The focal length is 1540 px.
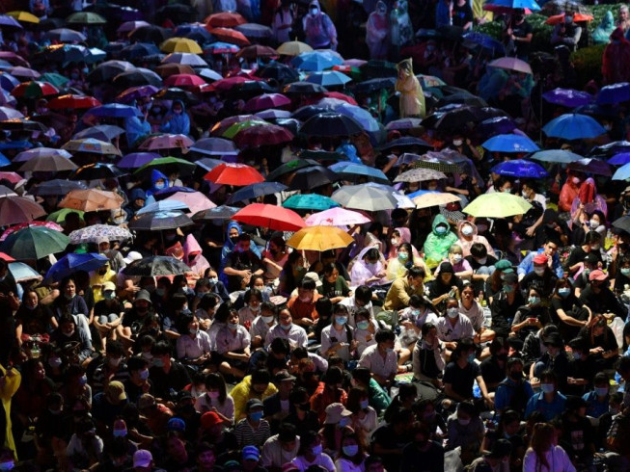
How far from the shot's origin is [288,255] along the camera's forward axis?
766 inches

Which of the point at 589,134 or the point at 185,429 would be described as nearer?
the point at 185,429

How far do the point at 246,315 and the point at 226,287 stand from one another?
5.66 feet

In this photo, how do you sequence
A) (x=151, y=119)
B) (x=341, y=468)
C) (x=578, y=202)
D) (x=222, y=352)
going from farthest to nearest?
1. (x=151, y=119)
2. (x=578, y=202)
3. (x=222, y=352)
4. (x=341, y=468)

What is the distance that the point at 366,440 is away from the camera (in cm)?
1518

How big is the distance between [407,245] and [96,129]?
6.82m

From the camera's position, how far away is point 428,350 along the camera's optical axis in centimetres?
1674

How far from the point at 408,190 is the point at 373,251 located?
279 cm

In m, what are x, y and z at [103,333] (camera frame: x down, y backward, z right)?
(1.11, -17.42, -2.39)

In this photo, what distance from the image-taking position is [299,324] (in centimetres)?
1823

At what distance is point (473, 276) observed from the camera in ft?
63.6

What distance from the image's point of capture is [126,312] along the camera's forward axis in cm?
1764

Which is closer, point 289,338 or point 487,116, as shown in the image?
point 289,338

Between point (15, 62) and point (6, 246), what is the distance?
11.3 metres

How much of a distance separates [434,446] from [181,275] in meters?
4.97

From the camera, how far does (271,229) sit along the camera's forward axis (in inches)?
837

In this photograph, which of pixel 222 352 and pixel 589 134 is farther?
pixel 589 134

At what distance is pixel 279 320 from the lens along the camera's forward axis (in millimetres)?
17435

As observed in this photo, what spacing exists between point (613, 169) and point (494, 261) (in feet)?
12.1

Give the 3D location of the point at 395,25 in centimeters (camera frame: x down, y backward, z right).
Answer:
(-408, -2984, 155)

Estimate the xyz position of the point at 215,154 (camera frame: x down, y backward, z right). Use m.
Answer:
(-1.26, -23.88, -1.54)

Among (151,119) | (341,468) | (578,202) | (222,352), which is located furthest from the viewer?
(151,119)

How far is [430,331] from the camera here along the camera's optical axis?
54.6ft
